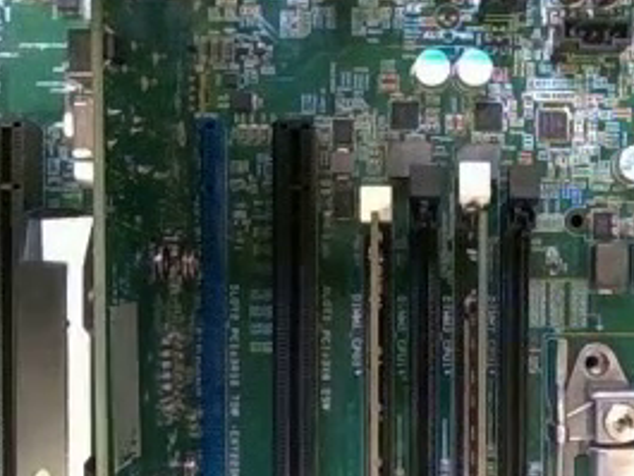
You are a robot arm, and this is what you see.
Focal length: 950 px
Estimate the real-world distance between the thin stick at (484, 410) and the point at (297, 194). 6.3 cm.
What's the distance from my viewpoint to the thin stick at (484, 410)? 20.4 cm.
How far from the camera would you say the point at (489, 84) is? 21.2 cm.
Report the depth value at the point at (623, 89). 20.9 cm.
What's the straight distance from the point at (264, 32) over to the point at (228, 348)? 7.1 cm.
